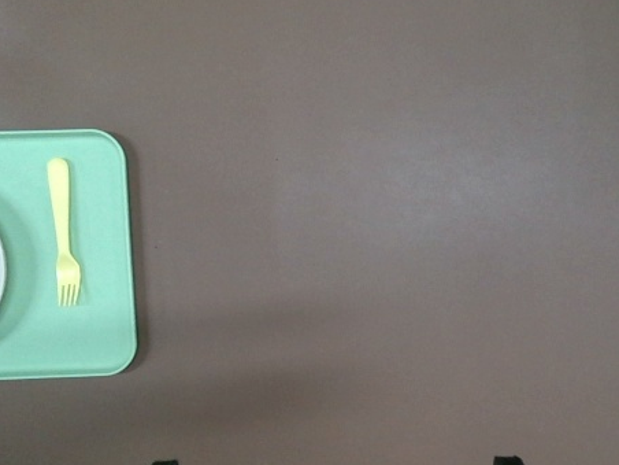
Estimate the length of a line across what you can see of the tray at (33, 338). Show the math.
Actual span ~ 26.7 cm
Edges: (28, 132), (34, 378)
Span in the image = sqrt((34 - 28)**2 + (378 - 132)**2) = 246 px
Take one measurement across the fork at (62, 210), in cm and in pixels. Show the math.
Actual span ~ 15.9 cm
Edges: (58, 158), (70, 305)
Span in the image = sqrt((70 - 58)**2 + (305 - 158)**2) = 147 px
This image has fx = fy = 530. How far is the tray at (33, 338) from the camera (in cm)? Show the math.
Distance = focal length * actual span / span in the image = 530 * 26.7 / 246 = 57.5 cm
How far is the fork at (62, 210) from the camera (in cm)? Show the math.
Distance = focal length * actual span / span in the image = 530 * 15.9 / 147 = 57.3 cm
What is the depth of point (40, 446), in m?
0.59
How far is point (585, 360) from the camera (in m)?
0.60
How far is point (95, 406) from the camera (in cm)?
58.9
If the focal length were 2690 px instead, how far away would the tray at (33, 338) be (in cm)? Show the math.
Distance = focal length * actual span / span in the image = 2690 * 26.7 / 246 = 292.0 cm
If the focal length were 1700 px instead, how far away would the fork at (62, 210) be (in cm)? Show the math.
Distance = focal length * actual span / span in the image = 1700 * 15.9 / 147 = 183.9 cm
